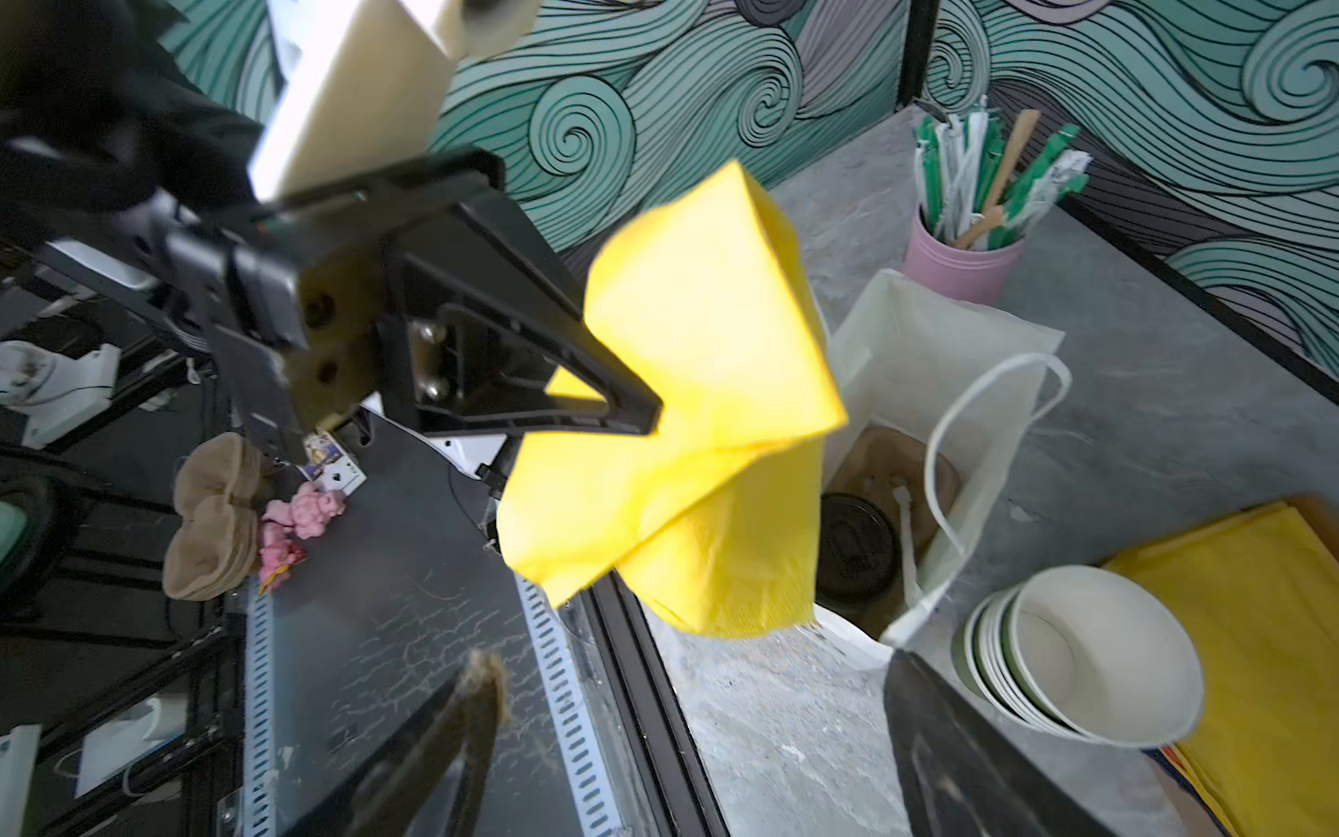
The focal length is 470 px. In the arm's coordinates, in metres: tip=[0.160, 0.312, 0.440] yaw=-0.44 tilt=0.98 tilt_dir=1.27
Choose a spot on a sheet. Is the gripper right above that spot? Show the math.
Sheet: at (695, 406)
Spot straight below the gripper: (772, 689)
Gap right in the picture: about 0.001 m
Gap up in the picture: about 0.063 m
Picture right, in the arm's axes = (cos(yaw), sin(yaw)) = (cos(-0.44), sin(-0.44)) = (0.905, -0.426)
Picture up, in the arm's axes = (-sin(yaw), cos(yaw)) = (0.426, 0.905)
Move = gap right * picture right + gap up * picture up = 0.001 * (0.905, -0.426) + 0.063 * (0.426, 0.905) = (0.028, 0.057) m
Target = tip + move = (0.160, 0.312) + (0.028, 0.057) = (0.188, 0.369) m
Length of the move = sqrt(0.028^2 + 0.057^2) = 0.064 m
Lined up (within 0.02 m)? 0.064 >= 0.02, so no
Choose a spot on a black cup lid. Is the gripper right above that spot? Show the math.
Black cup lid: at (859, 542)
Spot straight below the gripper: (772, 689)
Gap right in the picture: about 0.084 m
Gap up in the picture: about 0.099 m
Picture right, in the arm's axes = (cos(yaw), sin(yaw)) = (cos(-0.44), sin(-0.44)) = (0.905, -0.426)
Picture up, in the arm's axes = (-sin(yaw), cos(yaw)) = (0.426, 0.905)
Move = gap right * picture right + gap up * picture up = 0.084 * (0.905, -0.426) + 0.099 * (0.426, 0.905) = (0.118, 0.054) m
Target = tip + move = (0.160, 0.312) + (0.118, 0.054) = (0.278, 0.366) m
Length of the move = sqrt(0.118^2 + 0.054^2) = 0.130 m
Lined up (within 0.02 m)? 0.130 >= 0.02, so no
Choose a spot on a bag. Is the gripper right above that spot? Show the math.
Bag: at (943, 340)
Spot straight below the gripper: (772, 689)
Gap right in the picture: about 0.150 m
Gap up in the picture: about 0.212 m
Picture right, in the arm's axes = (cos(yaw), sin(yaw)) = (cos(-0.44), sin(-0.44)) = (0.905, -0.426)
Picture up, in the arm's axes = (-sin(yaw), cos(yaw)) = (0.426, 0.905)
Move = gap right * picture right + gap up * picture up = 0.150 * (0.905, -0.426) + 0.212 * (0.426, 0.905) = (0.226, 0.128) m
Target = tip + move = (0.160, 0.312) + (0.226, 0.128) = (0.386, 0.440) m
Length of the move = sqrt(0.226^2 + 0.128^2) = 0.260 m
Lined up (within 0.02 m)? 0.260 >= 0.02, so no
